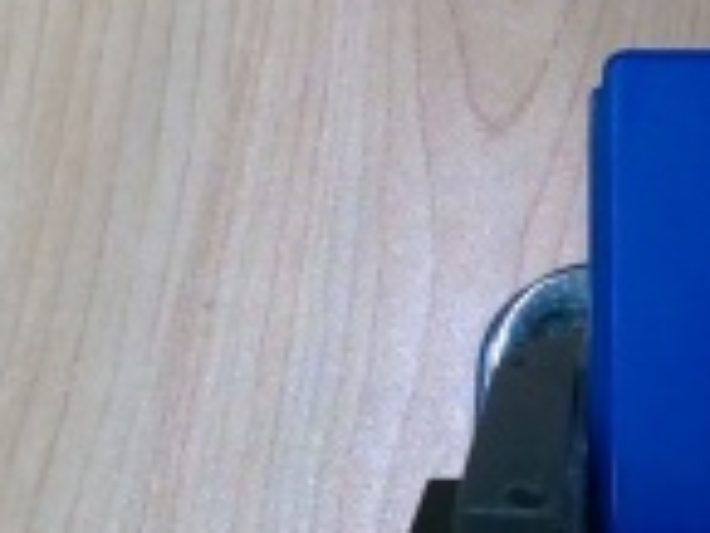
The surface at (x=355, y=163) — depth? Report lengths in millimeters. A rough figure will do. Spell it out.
one hundred seventy-four millimetres
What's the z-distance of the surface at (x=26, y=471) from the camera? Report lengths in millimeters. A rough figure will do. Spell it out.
one hundred sixty-two millimetres
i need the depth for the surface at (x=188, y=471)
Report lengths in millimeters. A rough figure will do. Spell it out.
one hundred fifty-seven millimetres
